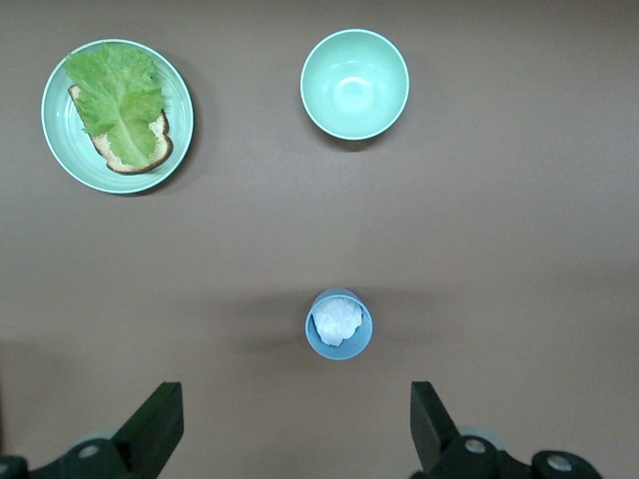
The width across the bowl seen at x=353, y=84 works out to 134 mm.
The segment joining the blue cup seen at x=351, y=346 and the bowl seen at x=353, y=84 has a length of 344 mm.
